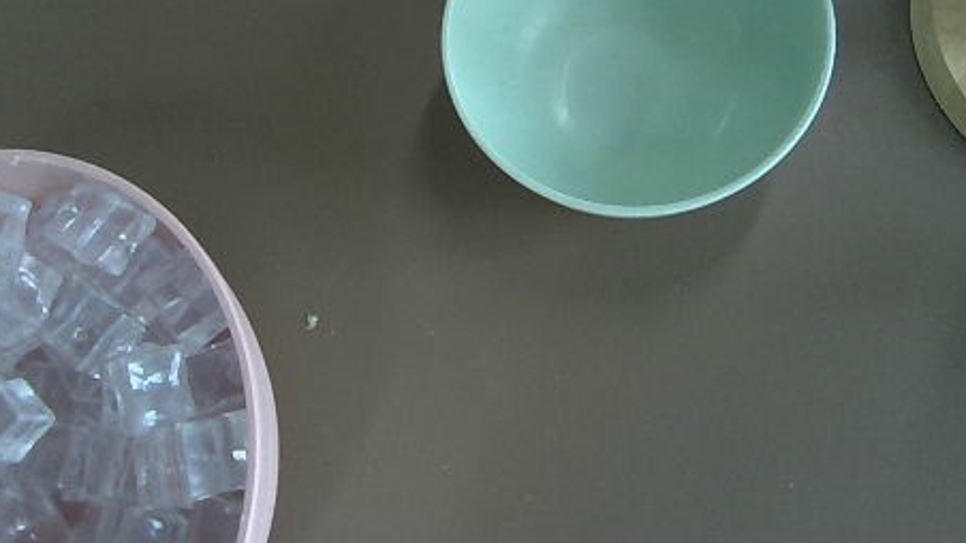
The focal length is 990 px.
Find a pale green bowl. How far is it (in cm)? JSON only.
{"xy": [635, 45], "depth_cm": 39.0}
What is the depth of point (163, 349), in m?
0.303
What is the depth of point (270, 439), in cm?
30.1
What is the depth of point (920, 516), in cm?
33.0
